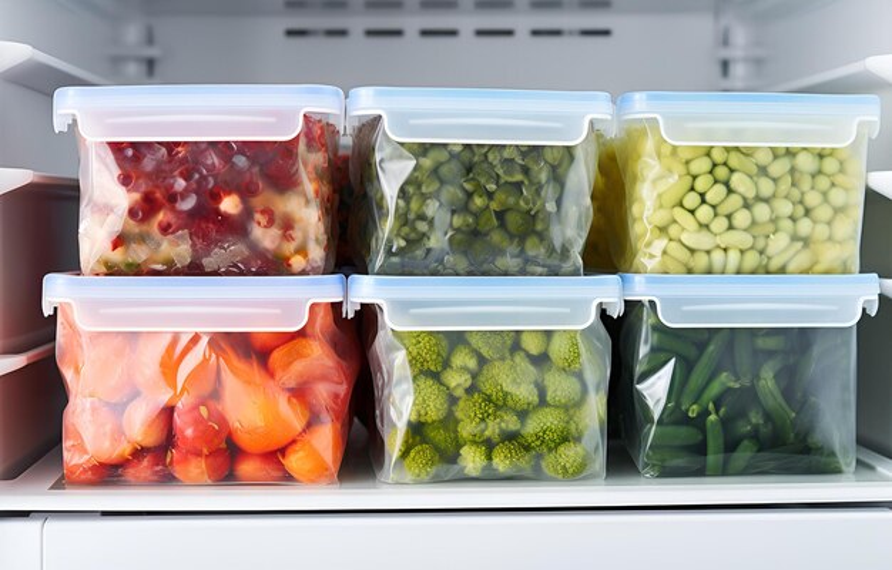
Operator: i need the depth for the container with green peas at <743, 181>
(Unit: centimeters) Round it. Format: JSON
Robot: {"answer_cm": 81}
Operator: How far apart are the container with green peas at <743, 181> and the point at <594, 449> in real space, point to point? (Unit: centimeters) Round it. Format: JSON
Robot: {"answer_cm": 17}
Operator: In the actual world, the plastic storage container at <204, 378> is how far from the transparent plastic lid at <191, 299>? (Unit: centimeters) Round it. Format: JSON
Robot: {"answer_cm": 4}
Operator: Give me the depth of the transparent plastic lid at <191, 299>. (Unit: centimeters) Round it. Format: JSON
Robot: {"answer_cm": 79}
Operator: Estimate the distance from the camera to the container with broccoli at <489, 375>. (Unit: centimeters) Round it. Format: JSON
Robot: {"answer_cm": 81}
